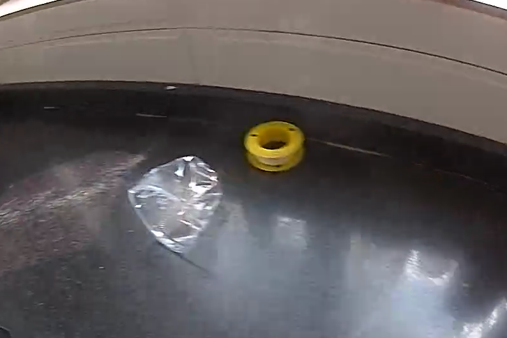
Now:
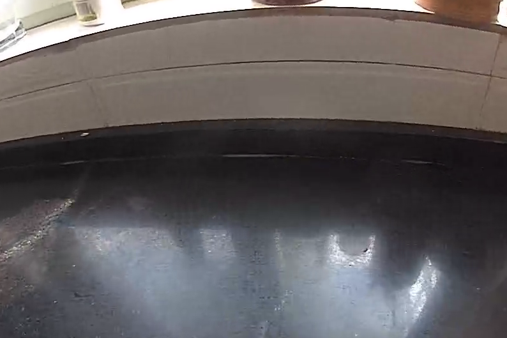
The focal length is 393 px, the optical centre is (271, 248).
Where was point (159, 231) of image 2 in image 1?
[230, 209]
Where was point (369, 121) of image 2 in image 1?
[489, 139]
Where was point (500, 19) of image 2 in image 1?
out of view
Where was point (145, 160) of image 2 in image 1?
[232, 128]
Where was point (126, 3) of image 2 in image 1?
out of view
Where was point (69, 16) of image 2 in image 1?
out of view
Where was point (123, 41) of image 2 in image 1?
out of view
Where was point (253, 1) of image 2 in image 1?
out of view
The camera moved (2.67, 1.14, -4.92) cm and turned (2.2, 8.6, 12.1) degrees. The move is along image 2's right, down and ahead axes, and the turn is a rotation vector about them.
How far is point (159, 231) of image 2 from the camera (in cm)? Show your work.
In image 1: (230, 209)
Lens distortion: small
Without the rotation = (230, 209) rotated by (-2.2, -8.6, -12.1) degrees = (164, 239)
Shift in y = 239 − 231 = 8 px, too small to triangulate
Estimated depth ≈ 40.0 cm
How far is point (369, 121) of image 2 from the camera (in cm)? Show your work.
In image 1: (489, 139)
Lens distortion: too large to triangulate
Estimated depth ≈ 40.8 cm
